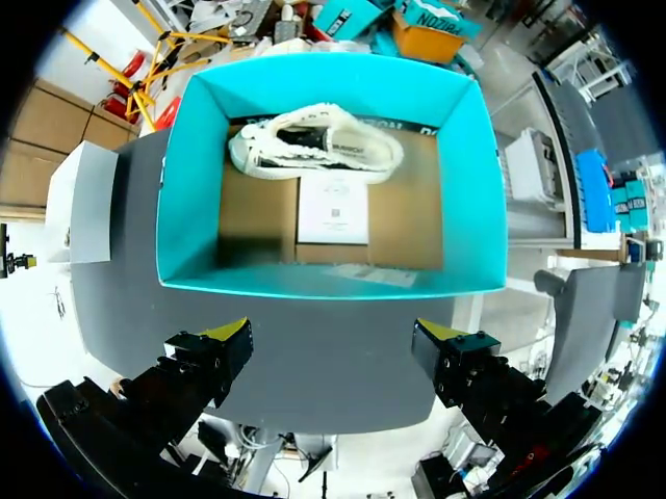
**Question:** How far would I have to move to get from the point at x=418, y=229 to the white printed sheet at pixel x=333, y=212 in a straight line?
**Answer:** 5.6 in

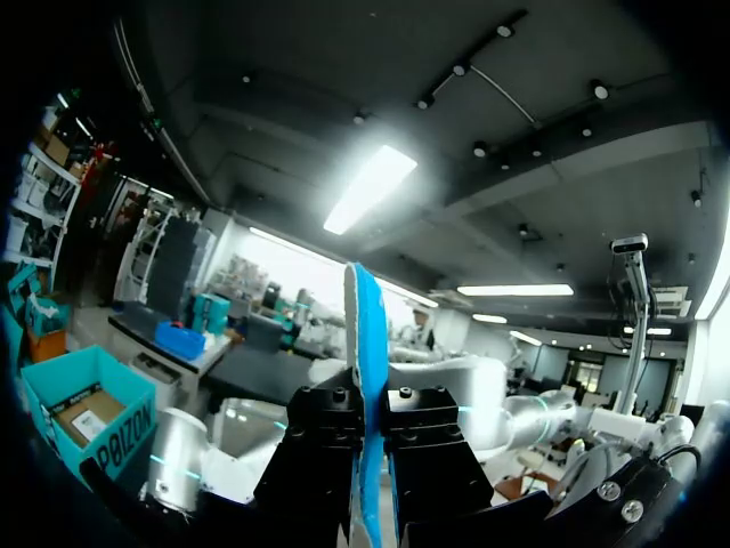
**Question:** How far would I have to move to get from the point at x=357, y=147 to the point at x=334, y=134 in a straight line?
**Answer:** 12.9 in

